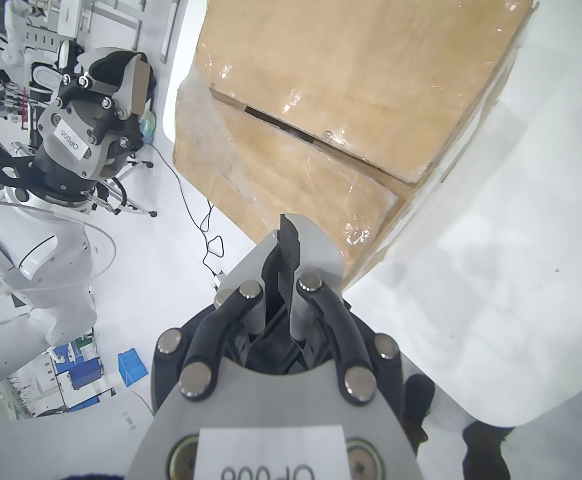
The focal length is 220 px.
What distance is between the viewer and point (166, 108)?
630mm

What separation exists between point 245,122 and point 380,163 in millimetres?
147

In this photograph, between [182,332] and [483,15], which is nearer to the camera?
[182,332]

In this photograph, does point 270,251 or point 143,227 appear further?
point 143,227

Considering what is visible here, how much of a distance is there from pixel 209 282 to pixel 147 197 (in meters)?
1.15

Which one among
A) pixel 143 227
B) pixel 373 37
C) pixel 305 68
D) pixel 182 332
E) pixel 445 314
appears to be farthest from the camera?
pixel 143 227

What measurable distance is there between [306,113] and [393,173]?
0.291 ft

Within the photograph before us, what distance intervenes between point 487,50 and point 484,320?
286 millimetres

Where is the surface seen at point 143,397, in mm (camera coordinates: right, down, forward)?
(-282, 335, 413)

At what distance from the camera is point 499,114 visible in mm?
214

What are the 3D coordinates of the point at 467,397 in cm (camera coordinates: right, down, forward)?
(24.7, 22.3, 26.4)

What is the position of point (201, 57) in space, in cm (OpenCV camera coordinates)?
(-10.1, -21.2, 25.4)

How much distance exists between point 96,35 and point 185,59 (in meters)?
3.68

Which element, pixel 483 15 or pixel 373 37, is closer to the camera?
pixel 483 15

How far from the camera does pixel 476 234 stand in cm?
24.3

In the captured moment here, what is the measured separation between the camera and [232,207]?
0.26 metres

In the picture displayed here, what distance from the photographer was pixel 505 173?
0.22 meters

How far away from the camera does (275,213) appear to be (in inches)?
8.50

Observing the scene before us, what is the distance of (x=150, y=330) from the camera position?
8.304ft

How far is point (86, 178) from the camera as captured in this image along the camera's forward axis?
20.0 centimetres

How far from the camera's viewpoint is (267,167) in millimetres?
214

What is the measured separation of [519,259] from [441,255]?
78 mm

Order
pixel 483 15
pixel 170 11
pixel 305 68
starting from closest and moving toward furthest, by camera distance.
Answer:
pixel 483 15
pixel 305 68
pixel 170 11
